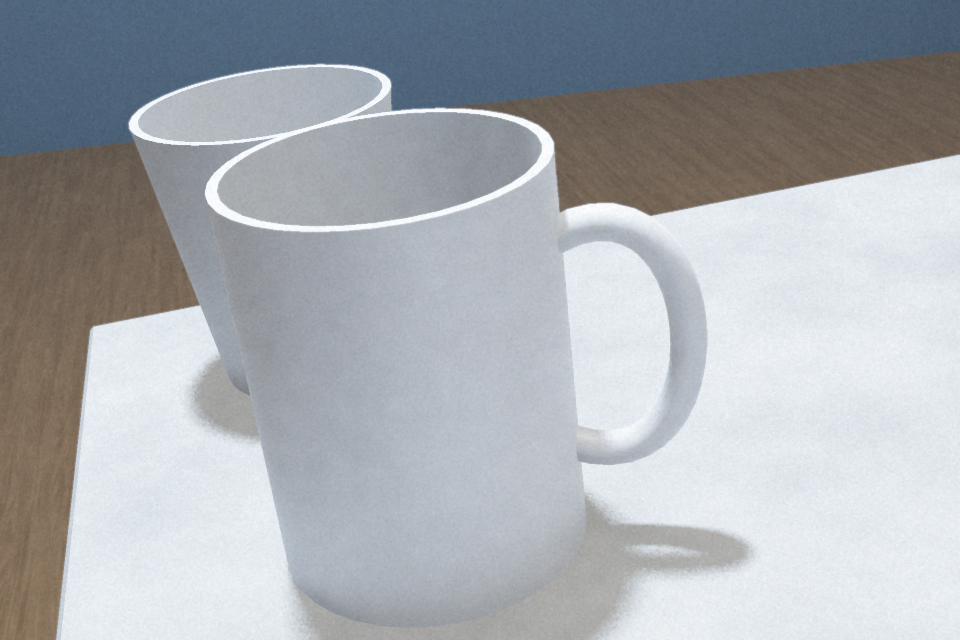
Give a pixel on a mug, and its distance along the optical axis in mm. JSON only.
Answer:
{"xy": [428, 356], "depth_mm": 292}

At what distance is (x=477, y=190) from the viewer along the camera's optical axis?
0.357 metres

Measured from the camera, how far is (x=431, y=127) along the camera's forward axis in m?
0.354

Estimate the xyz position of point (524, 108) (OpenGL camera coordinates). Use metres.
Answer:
(0.123, 0.583, -3.382)

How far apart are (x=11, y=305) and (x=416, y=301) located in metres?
2.454

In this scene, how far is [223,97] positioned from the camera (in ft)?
1.527

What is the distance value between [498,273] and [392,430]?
0.153ft

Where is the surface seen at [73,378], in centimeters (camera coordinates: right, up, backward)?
(-73.3, -10.5, -221.3)

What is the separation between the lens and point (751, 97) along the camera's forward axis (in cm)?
324.5

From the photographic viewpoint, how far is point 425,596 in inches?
12.70

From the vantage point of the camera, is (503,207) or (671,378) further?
(671,378)

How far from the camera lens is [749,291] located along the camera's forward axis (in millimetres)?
484

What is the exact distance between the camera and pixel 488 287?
29.2 cm

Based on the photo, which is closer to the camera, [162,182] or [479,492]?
[479,492]

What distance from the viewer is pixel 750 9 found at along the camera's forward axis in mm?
3357

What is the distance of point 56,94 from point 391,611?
341.2cm

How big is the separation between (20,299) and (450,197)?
2.403 meters

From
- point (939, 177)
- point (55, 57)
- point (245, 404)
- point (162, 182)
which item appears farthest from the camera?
point (55, 57)
